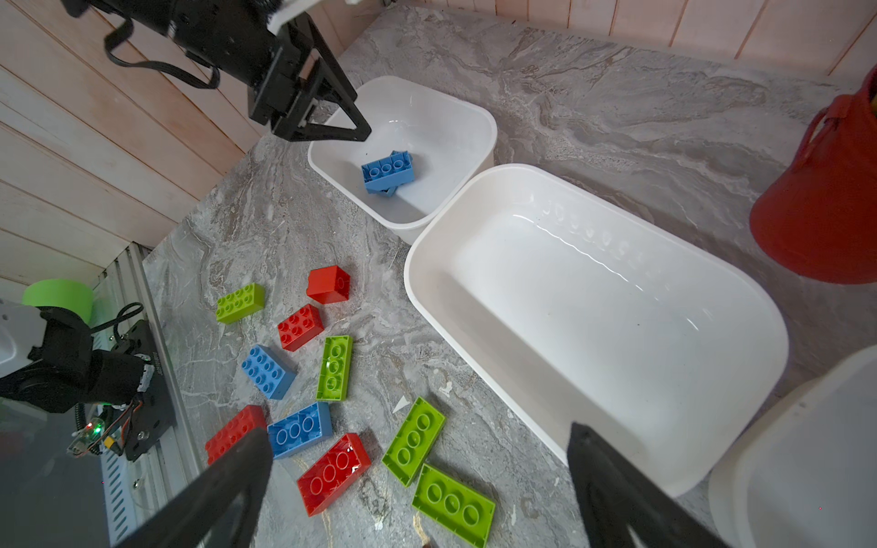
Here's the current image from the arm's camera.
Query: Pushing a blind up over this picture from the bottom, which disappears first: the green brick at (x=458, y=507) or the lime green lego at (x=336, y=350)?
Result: the green brick
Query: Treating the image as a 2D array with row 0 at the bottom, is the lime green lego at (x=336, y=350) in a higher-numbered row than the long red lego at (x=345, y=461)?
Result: yes
